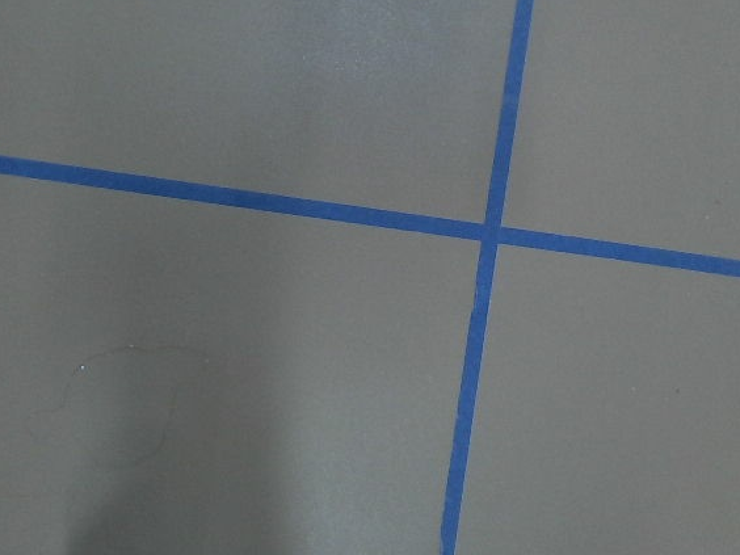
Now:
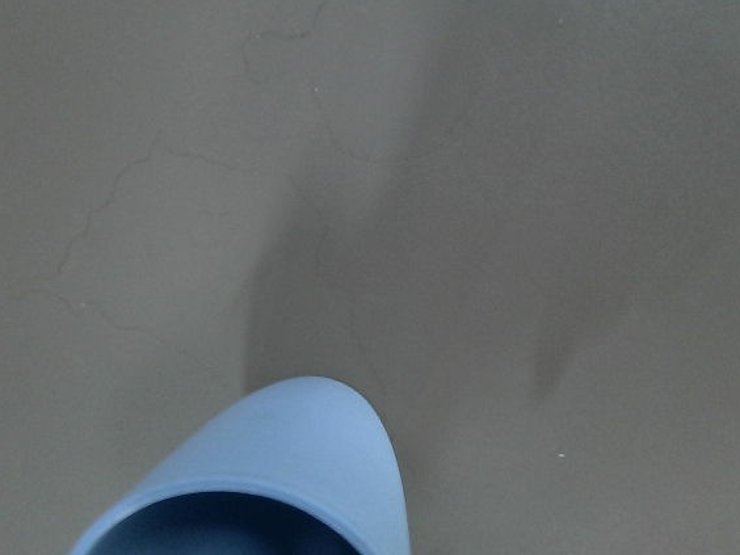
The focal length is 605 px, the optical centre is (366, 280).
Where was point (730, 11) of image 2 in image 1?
[298, 330]
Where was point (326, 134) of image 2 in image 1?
[92, 459]
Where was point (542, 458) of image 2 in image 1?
out of view
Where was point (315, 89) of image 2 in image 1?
[78, 435]
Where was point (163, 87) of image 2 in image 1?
out of view
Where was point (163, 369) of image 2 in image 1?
out of view
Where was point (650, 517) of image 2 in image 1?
out of view
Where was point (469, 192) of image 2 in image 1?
[187, 467]
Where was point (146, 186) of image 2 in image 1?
out of view
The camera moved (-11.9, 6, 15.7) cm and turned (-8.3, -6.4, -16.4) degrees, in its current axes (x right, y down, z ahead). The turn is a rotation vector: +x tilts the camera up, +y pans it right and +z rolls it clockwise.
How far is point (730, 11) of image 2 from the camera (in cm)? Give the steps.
Same point in image 1: (298, 330)
Lens distortion: small
Corrected for the turn = (298, 330) rotated by (8.3, 6.4, 16.4) degrees = (366, 232)
Disparity in x = 366 - 730 = -364 px
Pixels from centre = 366 - 366 = 0 px
Depth = (focal length * move right - pixels from centre * move ahead) / disparity = (605 * (-11.9) - 0 * 15.7) / (-364) = (-7199.5 - 0) / (-364) = -7199.5 / (-364) = 19.8 cm
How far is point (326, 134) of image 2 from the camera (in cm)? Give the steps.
Same point in image 1: (92, 459)
Lens distortion: small
Corrected for the turn = (92, 459) rotated by (8.3, 6.4, 16.4) degrees = (150, 293)
Disparity in x = 150 - 326 = -176 px
Pixels from centre = 150 - 366 = -216 px
Depth = (focal length * move right - pixels from centre * move ahead) / disparity = (605 * (-11.9) - (-216) * 15.7) / (-176) = (-7199.5 - (-3391.2)) / (-176) = -3808.3 / (-176) = 21.6 cm
